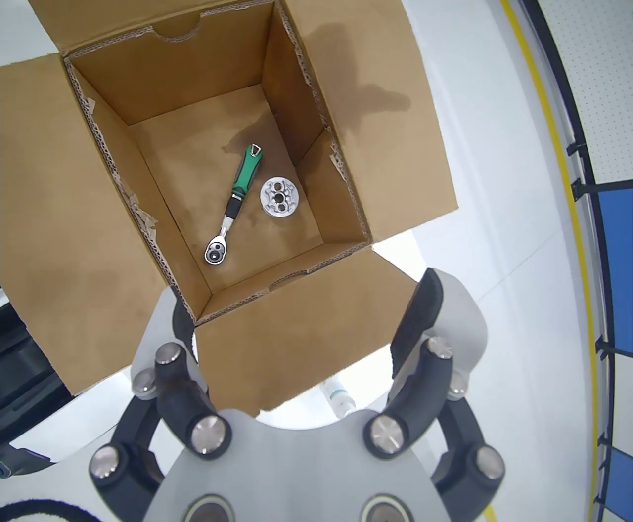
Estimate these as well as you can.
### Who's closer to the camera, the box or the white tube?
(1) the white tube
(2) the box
2

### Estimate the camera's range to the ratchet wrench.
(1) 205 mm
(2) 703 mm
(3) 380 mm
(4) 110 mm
3

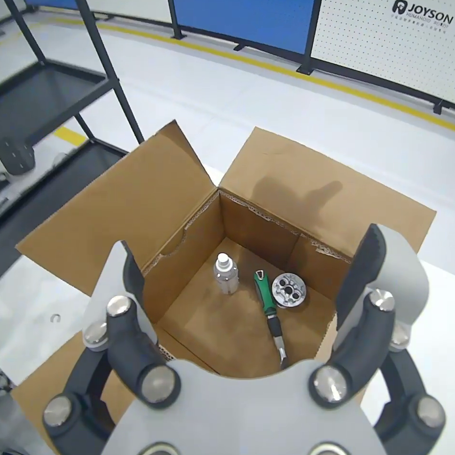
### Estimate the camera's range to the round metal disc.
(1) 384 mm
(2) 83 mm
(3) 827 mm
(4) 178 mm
1

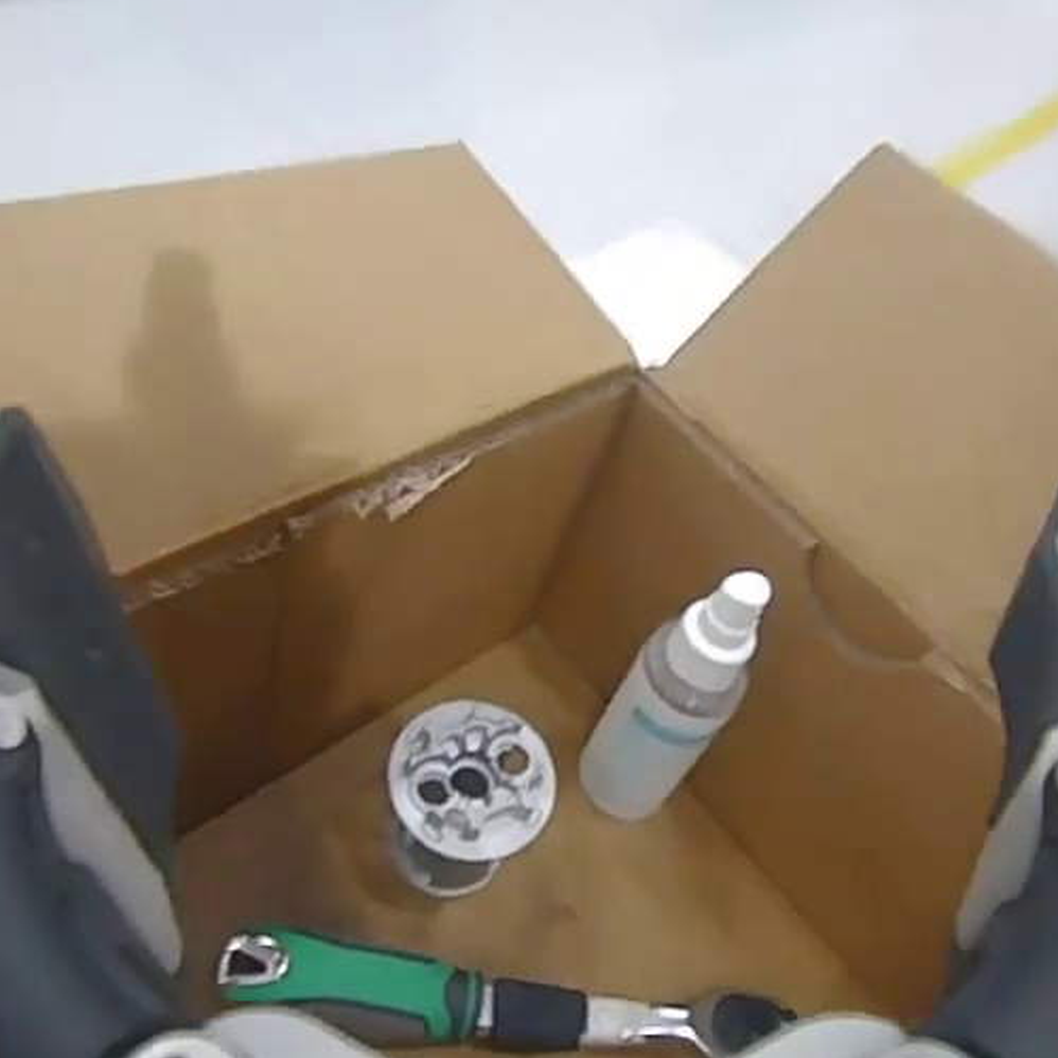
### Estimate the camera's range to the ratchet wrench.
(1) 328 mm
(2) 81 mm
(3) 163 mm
1

